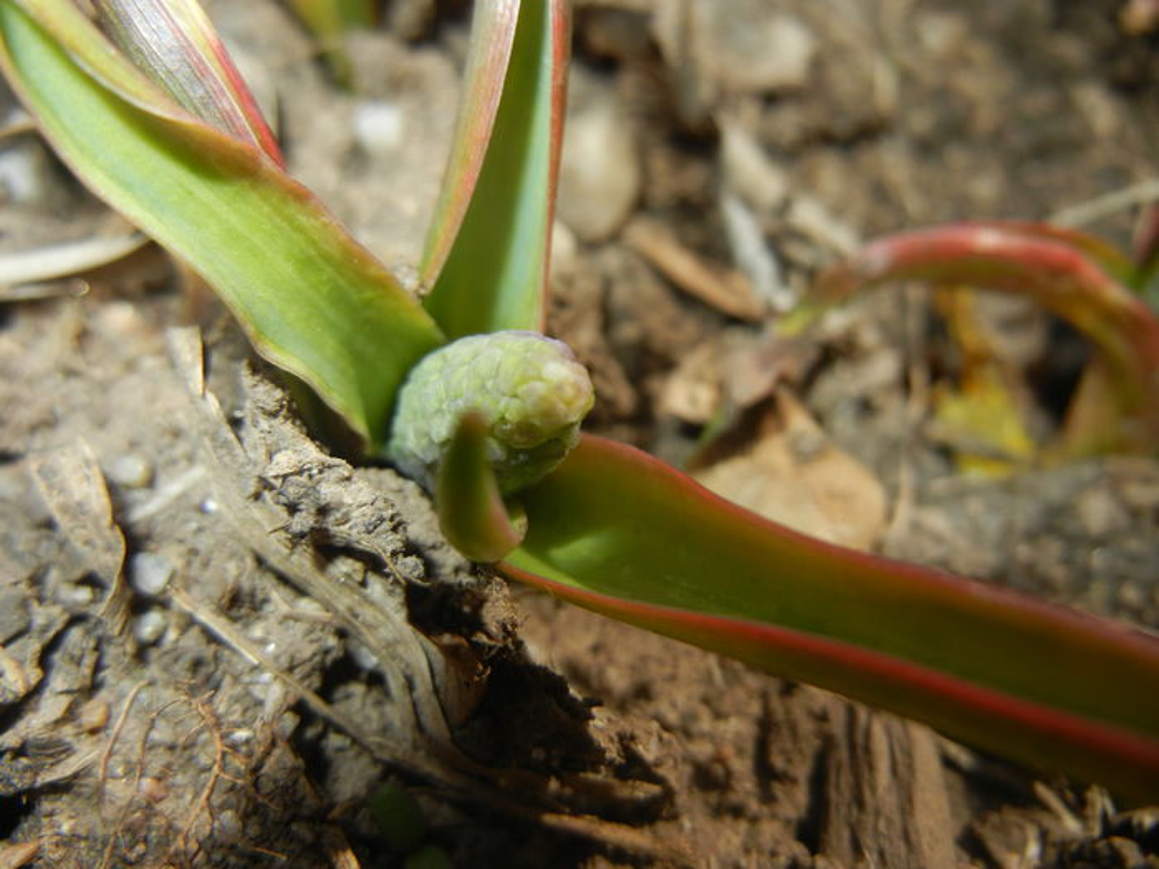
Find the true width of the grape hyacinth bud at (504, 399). 0.5 in
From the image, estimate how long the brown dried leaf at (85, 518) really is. 0.6 in
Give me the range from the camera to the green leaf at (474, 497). 2.8 in
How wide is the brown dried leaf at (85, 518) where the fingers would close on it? 0.2 in
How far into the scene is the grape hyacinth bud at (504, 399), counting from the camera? 3.1 in
